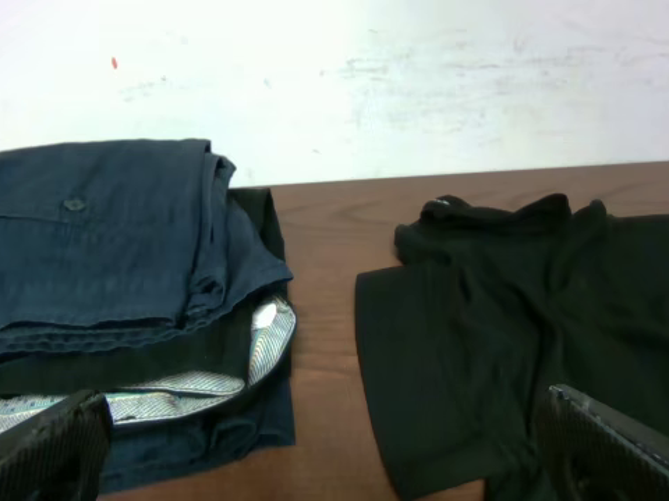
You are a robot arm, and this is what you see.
Query: Does the TCP fall short of the black cloth @ x=542, y=297 after 100 mm along its heading? Answer in JSON.
Result: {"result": true}
Query: In the approach direction, what's the distance between the fingertips and the small dark button @ x=75, y=203? Measure in millimeters. Answer in JSON.
Result: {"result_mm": 232}
Query: How far must the arm move sideways so the gripper is aligned with the small dark button @ x=75, y=203? Measure in millimeters. Answer in JSON. Count left as positive.
Result: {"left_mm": 178}
Query: The black cloth @ x=542, y=297, relative to the gripper: left side or right side? Answer in JSON.
Result: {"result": "right"}
